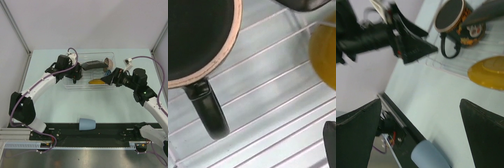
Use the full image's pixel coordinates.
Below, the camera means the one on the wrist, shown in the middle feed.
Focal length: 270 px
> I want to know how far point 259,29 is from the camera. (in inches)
12.1
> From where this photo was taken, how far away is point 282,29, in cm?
31.2
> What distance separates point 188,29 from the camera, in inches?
6.8
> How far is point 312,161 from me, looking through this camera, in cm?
31.6
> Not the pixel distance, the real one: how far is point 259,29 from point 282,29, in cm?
2.7
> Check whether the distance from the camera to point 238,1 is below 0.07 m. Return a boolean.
false
